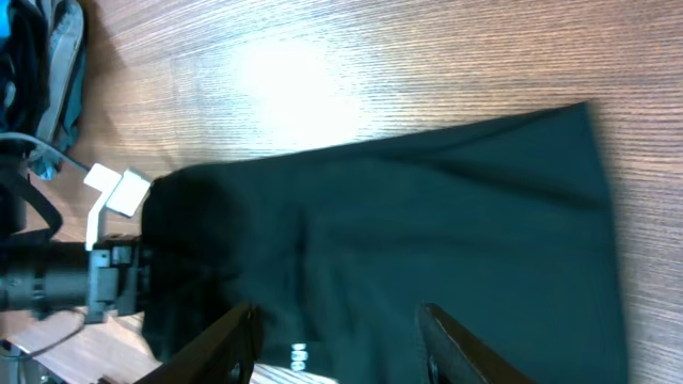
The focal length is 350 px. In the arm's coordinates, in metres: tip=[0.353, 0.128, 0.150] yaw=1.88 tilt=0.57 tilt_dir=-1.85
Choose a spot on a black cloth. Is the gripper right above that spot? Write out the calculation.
Black cloth: pixel (451, 218)
Where the gripper would land: (448, 218)
Offset right in the picture ≈ 0.001 m
Offset up in the picture ≈ 0.001 m
Picture right, in the arm's axes = (cos(yaw), sin(yaw)) = (cos(1.88), sin(1.88)) = (-0.304, 0.953)
Picture up, in the arm's axes = (-sin(yaw), cos(yaw)) = (-0.953, -0.304)
Move = offset right × picture right + offset up × picture up = 0.001 × (-0.304, 0.953) + 0.001 × (-0.953, -0.304) = (-0.001, 0.001) m
Goal = tip + move = (0.353, 0.128) + (-0.001, 0.001) = (0.352, 0.129) m
Length of the move = √((-0.001)² + 0.001²) = 0.001 m
Lined up (within 0.02 m)? 0.001 < 0.02, so yes
